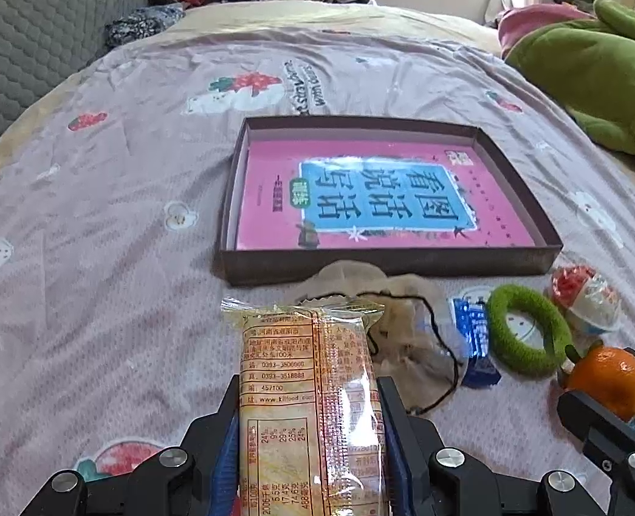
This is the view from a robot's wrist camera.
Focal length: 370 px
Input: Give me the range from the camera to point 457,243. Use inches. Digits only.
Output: 12.9
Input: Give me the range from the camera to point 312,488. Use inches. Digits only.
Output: 3.1
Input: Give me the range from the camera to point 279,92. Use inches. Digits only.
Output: 21.3
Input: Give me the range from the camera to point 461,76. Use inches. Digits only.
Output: 25.4
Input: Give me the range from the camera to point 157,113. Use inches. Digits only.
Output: 19.2
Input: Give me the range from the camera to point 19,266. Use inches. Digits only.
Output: 11.0
